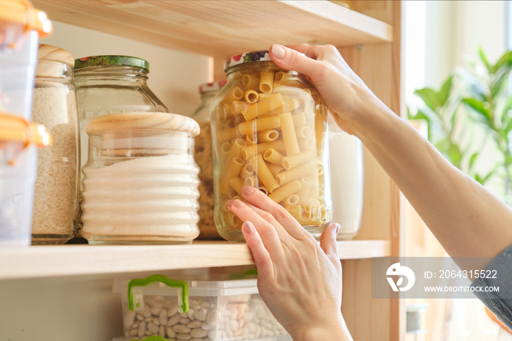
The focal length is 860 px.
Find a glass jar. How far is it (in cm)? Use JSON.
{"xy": [61, 149], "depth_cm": 87.8}
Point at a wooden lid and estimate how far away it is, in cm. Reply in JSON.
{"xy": [142, 122], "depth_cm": 85.9}
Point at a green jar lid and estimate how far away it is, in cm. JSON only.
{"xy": [111, 61], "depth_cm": 96.0}
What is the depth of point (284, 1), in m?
1.023
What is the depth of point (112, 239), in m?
0.861
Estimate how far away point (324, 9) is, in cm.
108.2
